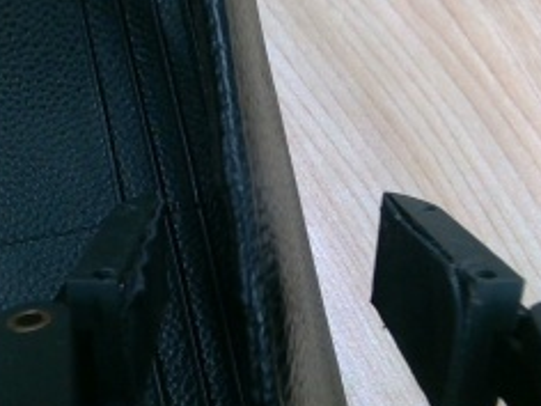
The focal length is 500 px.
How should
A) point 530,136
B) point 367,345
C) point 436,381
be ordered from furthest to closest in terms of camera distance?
point 530,136, point 367,345, point 436,381

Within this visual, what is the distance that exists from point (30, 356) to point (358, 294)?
0.377ft

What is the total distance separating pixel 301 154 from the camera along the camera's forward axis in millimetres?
160

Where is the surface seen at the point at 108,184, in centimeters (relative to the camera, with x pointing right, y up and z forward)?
(-4.5, 0.5, 13.4)

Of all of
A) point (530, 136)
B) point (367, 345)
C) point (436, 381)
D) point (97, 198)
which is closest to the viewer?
point (436, 381)

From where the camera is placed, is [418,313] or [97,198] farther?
[97,198]

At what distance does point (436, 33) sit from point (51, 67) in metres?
0.129

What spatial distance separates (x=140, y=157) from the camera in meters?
0.139

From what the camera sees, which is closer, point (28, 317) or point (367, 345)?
point (28, 317)

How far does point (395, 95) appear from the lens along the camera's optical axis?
0.171m

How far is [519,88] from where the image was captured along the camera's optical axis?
0.605ft

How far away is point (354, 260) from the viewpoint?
0.160 m

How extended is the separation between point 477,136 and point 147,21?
11.6 cm

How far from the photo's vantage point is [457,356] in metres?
0.073

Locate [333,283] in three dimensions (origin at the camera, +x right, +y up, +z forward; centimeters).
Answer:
(1.9, -2.5, 15.7)

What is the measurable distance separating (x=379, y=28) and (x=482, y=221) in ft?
0.243

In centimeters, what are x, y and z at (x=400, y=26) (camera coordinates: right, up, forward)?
(4.4, 6.1, 17.6)

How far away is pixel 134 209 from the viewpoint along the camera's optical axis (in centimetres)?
9.2

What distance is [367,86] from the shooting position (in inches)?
6.67

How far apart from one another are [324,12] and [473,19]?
56mm

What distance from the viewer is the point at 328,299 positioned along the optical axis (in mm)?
156

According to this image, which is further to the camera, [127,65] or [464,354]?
[127,65]
